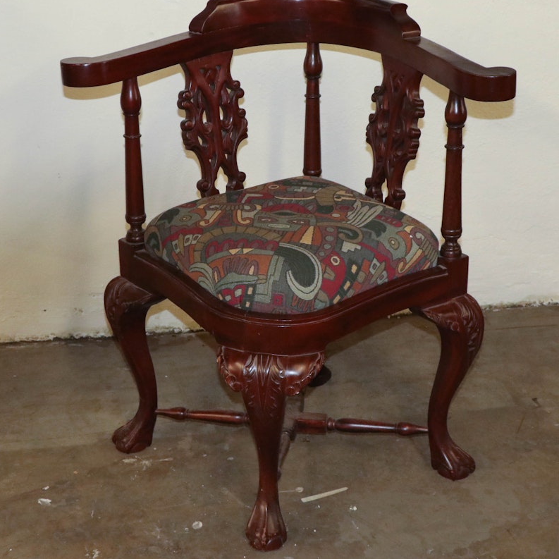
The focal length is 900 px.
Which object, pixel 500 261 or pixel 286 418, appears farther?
pixel 500 261

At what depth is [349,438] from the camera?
2.13 meters

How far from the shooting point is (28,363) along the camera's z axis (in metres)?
2.49

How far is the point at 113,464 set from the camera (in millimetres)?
2046

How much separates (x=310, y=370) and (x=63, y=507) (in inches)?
25.6

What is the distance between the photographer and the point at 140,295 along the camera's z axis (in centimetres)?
191

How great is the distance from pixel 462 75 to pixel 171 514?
3.43 ft

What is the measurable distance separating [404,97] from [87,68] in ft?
2.07

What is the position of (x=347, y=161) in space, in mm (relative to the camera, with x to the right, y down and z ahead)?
(194, -338, 2589)

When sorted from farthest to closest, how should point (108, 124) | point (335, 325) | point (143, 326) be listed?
point (108, 124), point (143, 326), point (335, 325)

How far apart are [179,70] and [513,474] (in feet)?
4.40

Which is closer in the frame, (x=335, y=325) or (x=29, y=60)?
(x=335, y=325)

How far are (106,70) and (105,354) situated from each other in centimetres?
104

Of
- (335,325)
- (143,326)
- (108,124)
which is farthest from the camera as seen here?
(108,124)

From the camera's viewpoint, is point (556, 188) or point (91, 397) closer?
point (91, 397)

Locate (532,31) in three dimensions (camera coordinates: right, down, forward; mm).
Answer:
(709, -695, 2522)

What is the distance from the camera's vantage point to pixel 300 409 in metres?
2.24

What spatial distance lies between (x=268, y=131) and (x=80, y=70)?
89cm

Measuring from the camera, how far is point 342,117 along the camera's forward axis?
2539 millimetres

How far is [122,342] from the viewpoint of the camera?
2.01 m

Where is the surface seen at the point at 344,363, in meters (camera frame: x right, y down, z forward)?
(0.18, 0.23, 2.47)

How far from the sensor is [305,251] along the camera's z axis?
165cm

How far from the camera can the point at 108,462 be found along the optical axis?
2050mm
